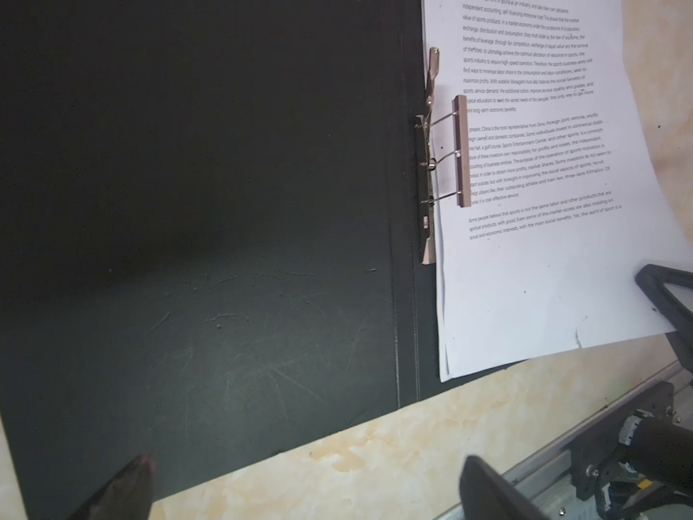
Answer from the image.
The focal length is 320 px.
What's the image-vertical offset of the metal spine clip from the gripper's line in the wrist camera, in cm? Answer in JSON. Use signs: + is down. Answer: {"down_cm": -6.0}
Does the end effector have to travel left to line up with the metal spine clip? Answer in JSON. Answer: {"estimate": false}
